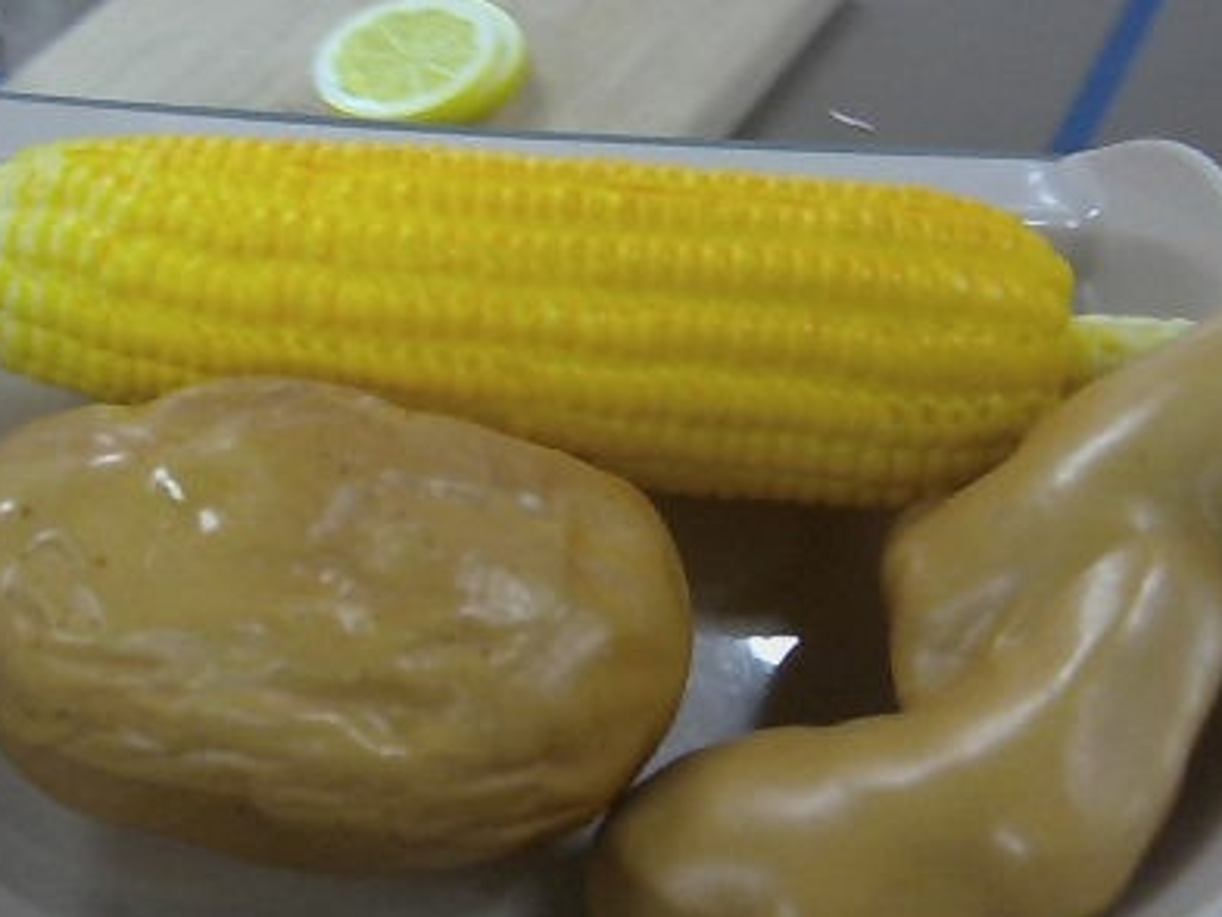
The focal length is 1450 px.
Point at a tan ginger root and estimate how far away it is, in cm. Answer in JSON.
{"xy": [805, 868], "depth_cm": 14.8}
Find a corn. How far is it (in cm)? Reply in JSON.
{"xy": [737, 335], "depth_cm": 18.2}
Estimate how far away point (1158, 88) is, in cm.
41.7
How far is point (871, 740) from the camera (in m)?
0.15
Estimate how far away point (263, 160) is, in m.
0.19
